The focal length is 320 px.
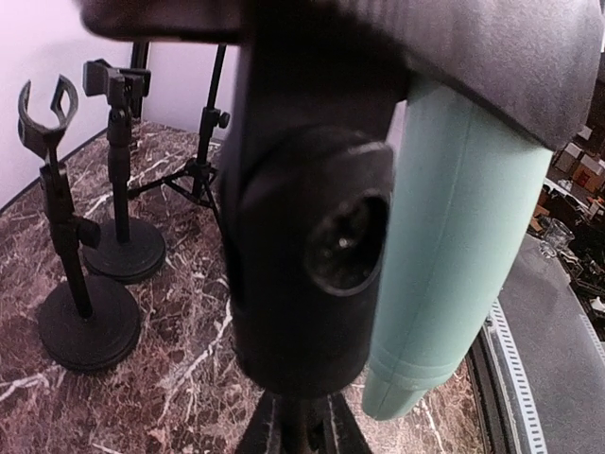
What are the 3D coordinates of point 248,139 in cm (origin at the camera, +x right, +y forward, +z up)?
(-0.6, 3.7, 1.0)

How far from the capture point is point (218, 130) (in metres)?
0.729

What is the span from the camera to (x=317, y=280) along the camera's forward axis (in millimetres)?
43

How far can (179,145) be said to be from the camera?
62.1cm

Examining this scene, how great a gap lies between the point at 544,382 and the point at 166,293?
1.903 feet

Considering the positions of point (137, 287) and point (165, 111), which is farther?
point (165, 111)

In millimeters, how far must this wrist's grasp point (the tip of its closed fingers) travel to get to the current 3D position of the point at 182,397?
225

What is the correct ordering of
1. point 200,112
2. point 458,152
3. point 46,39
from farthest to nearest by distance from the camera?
point 200,112, point 46,39, point 458,152

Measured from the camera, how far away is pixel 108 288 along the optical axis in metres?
0.308

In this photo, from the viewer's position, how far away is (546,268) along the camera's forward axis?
26.97 inches

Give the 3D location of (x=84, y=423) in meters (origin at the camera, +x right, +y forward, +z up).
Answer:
(-0.185, 0.207, -0.171)

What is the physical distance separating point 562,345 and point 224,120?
0.724 metres

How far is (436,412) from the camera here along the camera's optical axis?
83 mm

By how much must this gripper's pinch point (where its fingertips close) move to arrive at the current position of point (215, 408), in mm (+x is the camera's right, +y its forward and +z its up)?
(-77, 172, -113)

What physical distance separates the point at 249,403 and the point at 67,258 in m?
0.208

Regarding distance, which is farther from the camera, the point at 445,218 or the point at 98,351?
the point at 98,351

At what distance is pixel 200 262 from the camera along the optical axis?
0.401 meters

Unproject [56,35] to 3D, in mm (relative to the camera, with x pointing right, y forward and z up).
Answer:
(-380, 354, 307)

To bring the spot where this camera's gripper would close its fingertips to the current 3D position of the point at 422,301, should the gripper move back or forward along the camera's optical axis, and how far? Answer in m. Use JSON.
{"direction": "back", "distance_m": 0.036}

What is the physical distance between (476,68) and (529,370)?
563 millimetres

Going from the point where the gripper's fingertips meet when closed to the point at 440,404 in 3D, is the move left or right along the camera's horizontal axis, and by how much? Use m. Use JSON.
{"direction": "right", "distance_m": 0.042}

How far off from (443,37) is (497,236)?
0.111ft

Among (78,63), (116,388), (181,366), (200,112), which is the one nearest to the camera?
(116,388)

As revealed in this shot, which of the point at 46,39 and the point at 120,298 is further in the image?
the point at 46,39

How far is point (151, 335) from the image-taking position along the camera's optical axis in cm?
30.2

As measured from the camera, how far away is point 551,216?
112.38 inches

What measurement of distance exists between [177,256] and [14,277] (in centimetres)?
21.7
